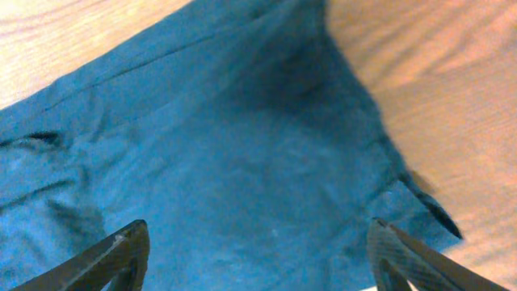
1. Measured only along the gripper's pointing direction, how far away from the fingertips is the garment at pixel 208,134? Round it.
about 7 in
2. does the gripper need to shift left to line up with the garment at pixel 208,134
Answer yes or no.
yes
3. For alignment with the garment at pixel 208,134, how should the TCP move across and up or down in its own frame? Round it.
left by 2 in and down by 1 in
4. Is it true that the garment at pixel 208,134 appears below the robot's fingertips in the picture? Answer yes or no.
no
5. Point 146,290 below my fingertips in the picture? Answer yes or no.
yes
